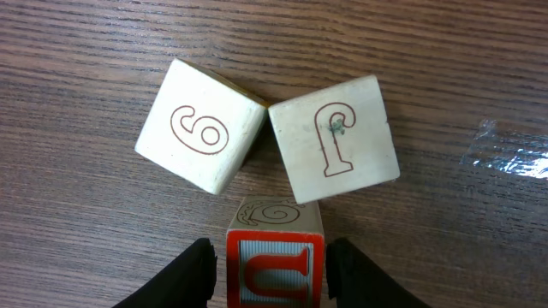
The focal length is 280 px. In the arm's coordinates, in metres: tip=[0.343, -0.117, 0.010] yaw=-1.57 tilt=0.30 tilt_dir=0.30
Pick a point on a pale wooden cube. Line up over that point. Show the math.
Pale wooden cube: at (330, 123)
Spot straight below the gripper: (271, 252)
Gap right in the image ≈ 0.016 m
Gap up in the image ≈ 0.045 m
Image right, in the arm's axes = (cos(yaw), sin(yaw)) = (cos(-1.57), sin(-1.57)) = (0.001, -1.000)
Image up, in the arm's axes = (-sin(yaw), cos(yaw)) = (1.000, 0.001)
Move = gap right × image right + gap up × image up = 0.016 × (0.001, -1.000) + 0.045 × (1.000, 0.001) = (0.045, -0.016) m
New position = tip + move = (0.343, -0.117) + (0.045, -0.016) = (0.388, -0.133) m
Length of the move = √(0.045² + (-0.016)²) = 0.048 m
Already lined up (within 0.02 m)? 0.048 ≥ 0.02, so no
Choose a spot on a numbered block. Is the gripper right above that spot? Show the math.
Numbered block: at (206, 115)
Spot straight below the gripper: (271, 252)
Gap right in the image ≈ -0.018 m
Gap up in the image ≈ 0.047 m
Image right, in the arm's axes = (cos(yaw), sin(yaw)) = (cos(-1.57), sin(-1.57)) = (0.001, -1.000)
Image up, in the arm's axes = (-sin(yaw), cos(yaw)) = (1.000, 0.001)
Move = gap right × image right + gap up × image up = -0.018 × (0.001, -1.000) + 0.047 × (1.000, 0.001) = (0.047, 0.018) m
New position = tip + move = (0.343, -0.117) + (0.047, 0.018) = (0.390, -0.099) m
Length of the move = √(0.047² + 0.018²) = 0.050 m
Lined up (within 0.02 m)? 0.050 ≥ 0.02, so no
